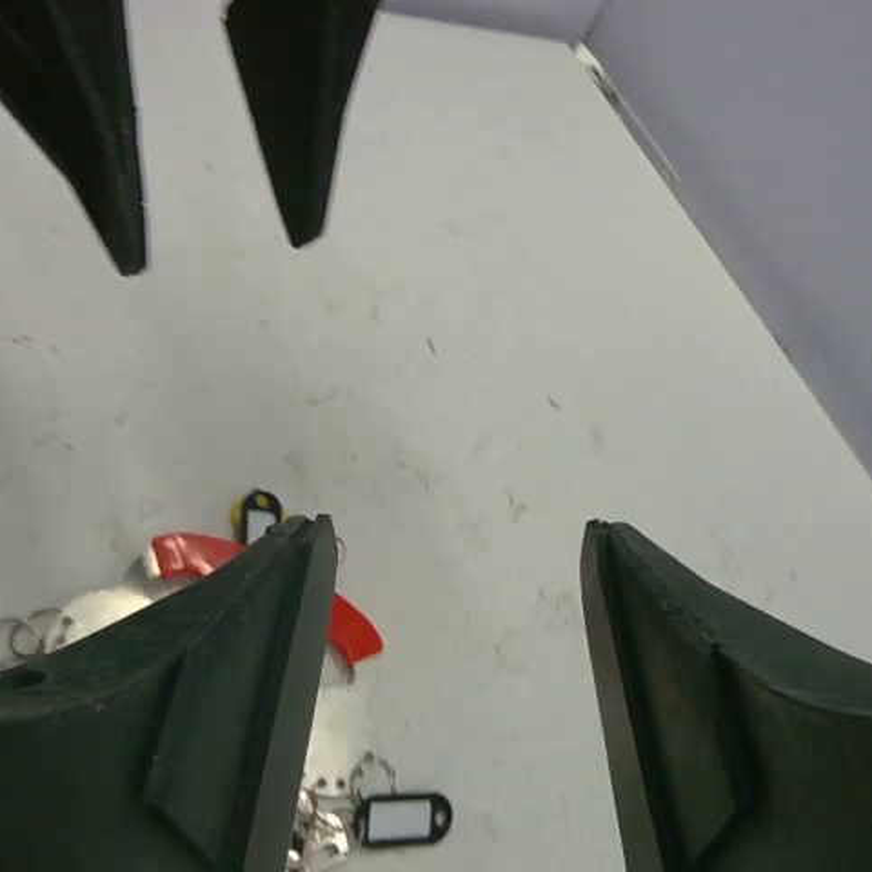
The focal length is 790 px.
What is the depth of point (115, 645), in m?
0.08
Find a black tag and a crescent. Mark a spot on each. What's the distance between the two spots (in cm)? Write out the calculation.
Black tag: pixel (406, 818), depth ~ 34.9 cm
Crescent: pixel (353, 631), depth ~ 37.8 cm
Offset in the image plane ~ 8.1 cm
Depth offset = 37.8 - 34.9 = 2.9 cm
Straight-line distance = sqrt(offset in the image plane**2 + depth offset**2) = sqrt(8.1**2 + 2.9**2) = 8.6 cm
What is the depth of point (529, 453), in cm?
50.9
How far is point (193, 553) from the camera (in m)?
0.36
